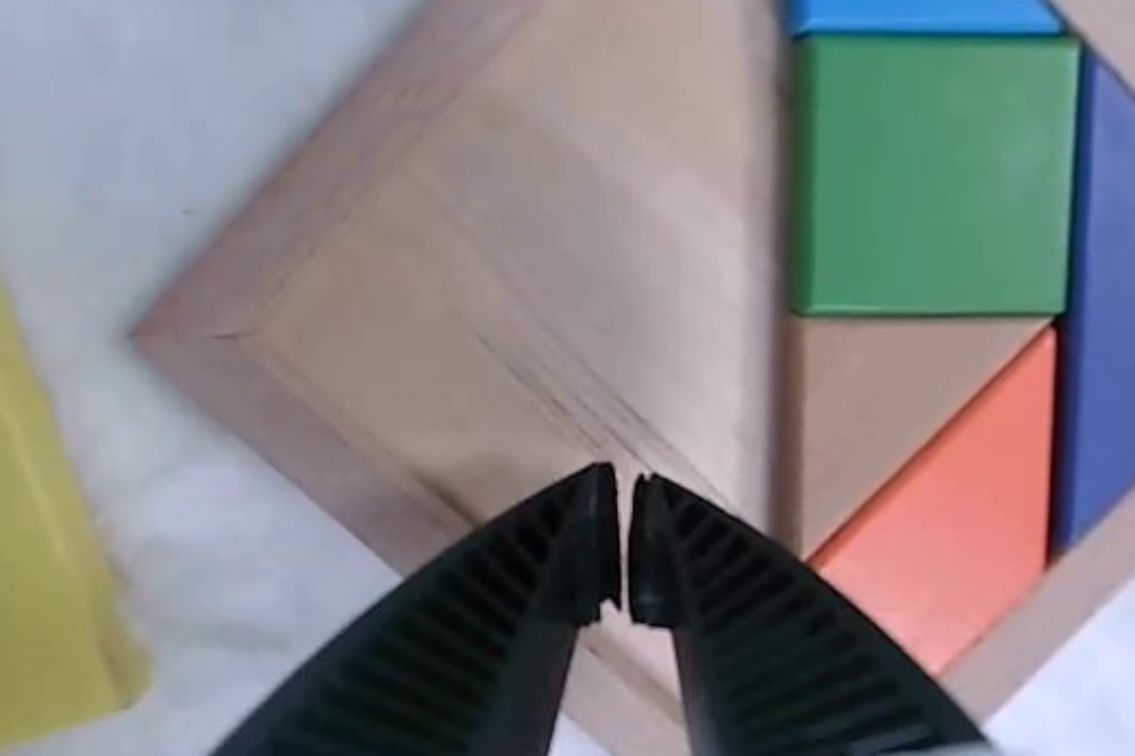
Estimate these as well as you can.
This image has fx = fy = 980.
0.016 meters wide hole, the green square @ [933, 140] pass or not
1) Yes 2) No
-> 2
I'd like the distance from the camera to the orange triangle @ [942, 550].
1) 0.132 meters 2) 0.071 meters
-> 1
